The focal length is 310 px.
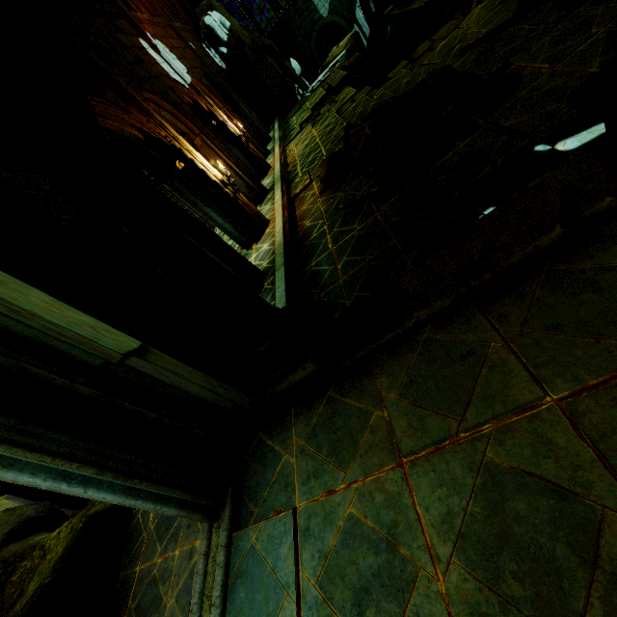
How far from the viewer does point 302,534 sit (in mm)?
2578

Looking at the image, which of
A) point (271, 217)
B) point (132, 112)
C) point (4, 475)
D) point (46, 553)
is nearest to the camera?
point (4, 475)

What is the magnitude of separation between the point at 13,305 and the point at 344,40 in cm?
2662

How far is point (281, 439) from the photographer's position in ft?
11.2

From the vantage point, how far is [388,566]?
2.04m

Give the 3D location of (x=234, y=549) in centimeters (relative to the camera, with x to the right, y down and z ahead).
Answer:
(-70, 228, 293)

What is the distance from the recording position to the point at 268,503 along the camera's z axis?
303 centimetres

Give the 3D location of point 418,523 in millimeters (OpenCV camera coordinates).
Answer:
(735, 1435, 2055)

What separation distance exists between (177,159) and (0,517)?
977 cm

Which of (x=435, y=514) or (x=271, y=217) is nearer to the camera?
(x=435, y=514)

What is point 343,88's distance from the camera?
1484 cm

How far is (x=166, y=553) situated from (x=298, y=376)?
3.63 metres

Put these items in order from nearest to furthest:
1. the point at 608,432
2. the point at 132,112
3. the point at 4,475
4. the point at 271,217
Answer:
the point at 608,432 → the point at 4,475 → the point at 132,112 → the point at 271,217

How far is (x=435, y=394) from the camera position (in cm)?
242

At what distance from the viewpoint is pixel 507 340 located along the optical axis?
7.59 ft

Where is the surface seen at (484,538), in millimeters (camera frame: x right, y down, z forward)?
(1023, 1336, 1793)

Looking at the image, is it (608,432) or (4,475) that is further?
(4,475)

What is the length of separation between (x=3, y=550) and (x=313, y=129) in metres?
16.6

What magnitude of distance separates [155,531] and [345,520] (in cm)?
411

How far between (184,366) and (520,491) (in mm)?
2680

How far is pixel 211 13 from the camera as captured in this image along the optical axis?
20.0m

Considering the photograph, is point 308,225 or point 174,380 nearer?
point 174,380

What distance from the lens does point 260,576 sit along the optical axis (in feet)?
8.49
